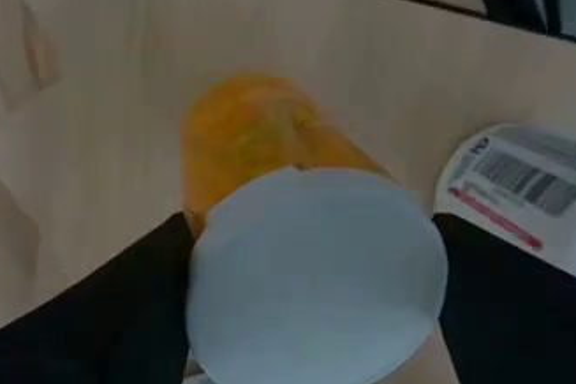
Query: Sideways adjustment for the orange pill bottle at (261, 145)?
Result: About 11mm left, I think.
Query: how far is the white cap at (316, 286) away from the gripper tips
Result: Estimated at 20mm.
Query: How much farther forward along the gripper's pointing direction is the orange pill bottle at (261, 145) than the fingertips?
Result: About 5mm along the axis.
